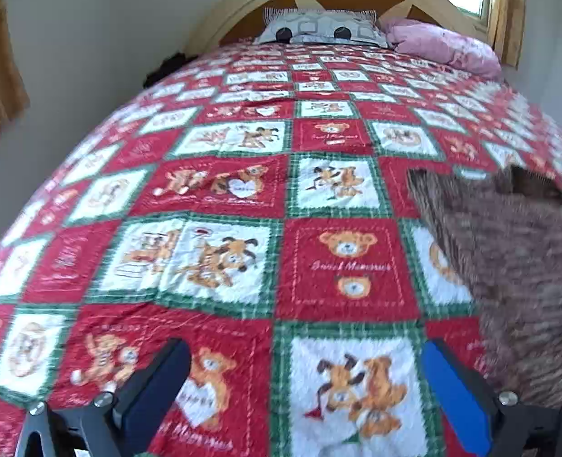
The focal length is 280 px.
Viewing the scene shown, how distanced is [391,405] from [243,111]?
0.41 metres

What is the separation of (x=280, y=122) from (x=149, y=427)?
360 mm

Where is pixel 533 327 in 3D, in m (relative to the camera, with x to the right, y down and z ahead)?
(0.179, 0.064, 0.126)

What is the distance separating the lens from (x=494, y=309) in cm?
13.3

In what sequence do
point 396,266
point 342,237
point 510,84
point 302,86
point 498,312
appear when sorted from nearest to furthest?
1. point 498,312
2. point 396,266
3. point 342,237
4. point 302,86
5. point 510,84

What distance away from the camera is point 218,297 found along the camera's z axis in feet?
0.57

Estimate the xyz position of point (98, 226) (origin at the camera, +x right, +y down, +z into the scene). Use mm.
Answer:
(-179, -7, 230)

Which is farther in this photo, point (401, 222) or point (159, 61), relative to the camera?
point (159, 61)

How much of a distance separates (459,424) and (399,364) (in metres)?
0.08

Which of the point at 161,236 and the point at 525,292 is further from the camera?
the point at 161,236

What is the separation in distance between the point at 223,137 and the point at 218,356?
272 millimetres

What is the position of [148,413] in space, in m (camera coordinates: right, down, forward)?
(-0.044, 0.056, 0.066)

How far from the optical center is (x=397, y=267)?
0.18 m

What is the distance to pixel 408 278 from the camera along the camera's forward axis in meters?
0.17

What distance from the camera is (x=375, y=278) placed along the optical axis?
7.00 inches

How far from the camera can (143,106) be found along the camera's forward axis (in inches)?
19.98

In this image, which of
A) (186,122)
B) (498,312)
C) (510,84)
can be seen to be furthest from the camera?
(510,84)

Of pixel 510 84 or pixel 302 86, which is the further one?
pixel 510 84

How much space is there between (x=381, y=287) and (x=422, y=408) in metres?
0.08

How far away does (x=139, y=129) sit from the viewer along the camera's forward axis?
39.5cm

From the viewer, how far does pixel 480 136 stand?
349 millimetres

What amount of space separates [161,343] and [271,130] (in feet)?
0.92

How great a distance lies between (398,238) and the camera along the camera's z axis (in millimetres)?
203
